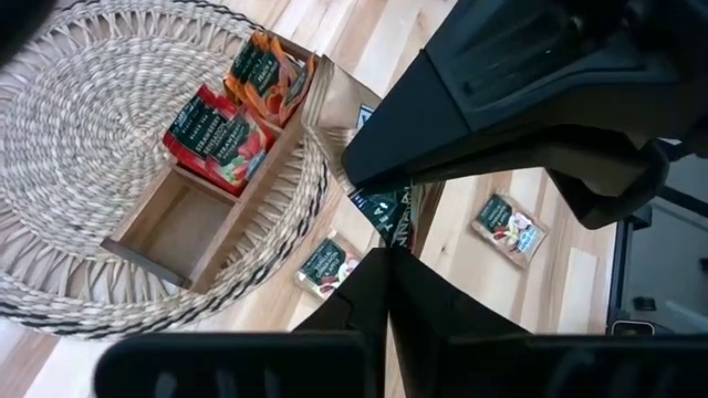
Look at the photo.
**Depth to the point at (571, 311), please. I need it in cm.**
Approx. 38.6 cm.

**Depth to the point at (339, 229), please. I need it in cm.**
Approx. 37.1 cm.

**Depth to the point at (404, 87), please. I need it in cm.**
Approx. 9.3 cm.

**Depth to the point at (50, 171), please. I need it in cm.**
Approx. 33.4 cm.

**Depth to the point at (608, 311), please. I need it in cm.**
Approx. 39.3 cm.

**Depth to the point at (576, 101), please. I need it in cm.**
Approx. 7.1 cm.

